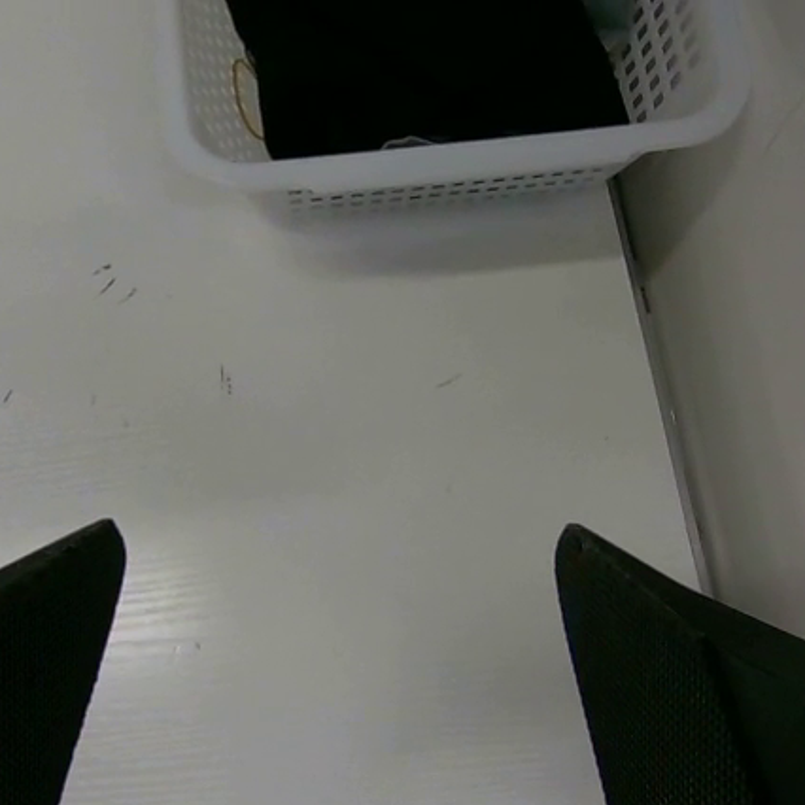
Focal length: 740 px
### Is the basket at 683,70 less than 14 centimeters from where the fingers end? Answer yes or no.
no

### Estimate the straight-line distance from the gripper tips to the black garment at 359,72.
The straight-line distance between the gripper tips and the black garment at 359,72 is 31.6 centimeters.

